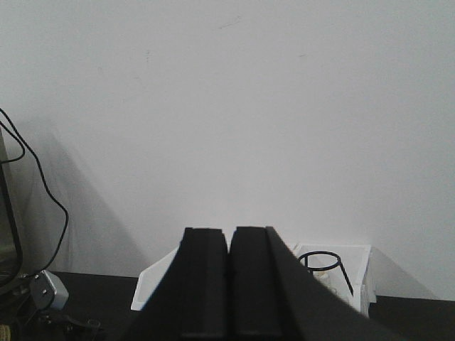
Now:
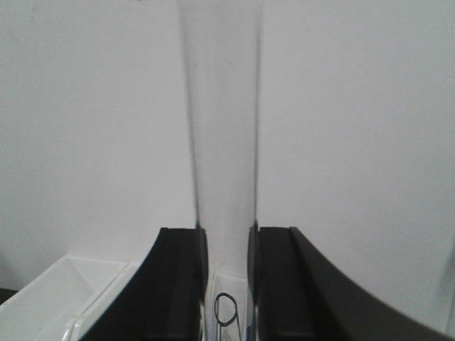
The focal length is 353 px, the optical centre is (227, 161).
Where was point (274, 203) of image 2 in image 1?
[353, 167]
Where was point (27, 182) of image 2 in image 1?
[151, 181]
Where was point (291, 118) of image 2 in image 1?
[357, 89]
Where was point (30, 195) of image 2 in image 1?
[154, 192]
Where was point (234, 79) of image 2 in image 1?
[303, 67]
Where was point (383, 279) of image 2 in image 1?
out of view
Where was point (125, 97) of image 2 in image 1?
[219, 100]
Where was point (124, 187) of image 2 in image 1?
[223, 173]
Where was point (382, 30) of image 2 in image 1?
out of view
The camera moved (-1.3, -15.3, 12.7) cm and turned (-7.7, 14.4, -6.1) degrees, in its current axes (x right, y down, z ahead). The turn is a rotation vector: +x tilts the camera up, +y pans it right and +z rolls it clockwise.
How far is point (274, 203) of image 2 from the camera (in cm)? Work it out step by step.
Same point in image 1: (353, 167)
Lens distortion: small
Without the rotation = (353, 167) rotated by (7.7, -14.4, 6.1) degrees = (261, 128)
Shift in y = 128 - 203 = -75 px
Pixels from centre = 128 - 161 = -33 px
Depth = (focal length * move down - pixels from centre * move ahead) / shift = (353 * (-15.3) - (-33) * 12.7) / (-75) = (-5400.9 - (-419.1)) / (-75) = -4981.8 / (-75) = 66.4 cm
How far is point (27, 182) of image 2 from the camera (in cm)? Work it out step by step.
Same point in image 1: (151, 181)
Lens distortion: small
Without the rotation = (151, 181) rotated by (7.7, -14.4, 6.1) degrees = (51, 119)
Shift in y = 119 - 182 = -63 px
Pixels from centre = 119 - 161 = -42 px
Depth = (focal length * move down - pixels from centre * move ahead) / shift = (353 * (-15.3) - (-42) * 12.7) / (-63) = (-5400.9 - (-533.4)) / (-63) = -4867.5 / (-63) = 77.3 cm
